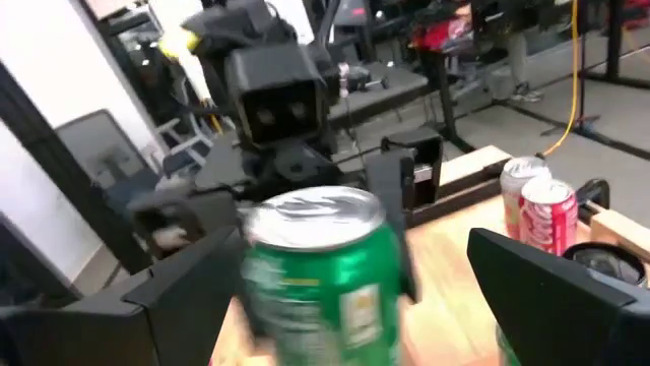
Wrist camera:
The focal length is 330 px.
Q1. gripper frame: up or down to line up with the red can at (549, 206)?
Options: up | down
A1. down

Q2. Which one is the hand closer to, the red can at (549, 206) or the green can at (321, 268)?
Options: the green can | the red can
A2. the green can

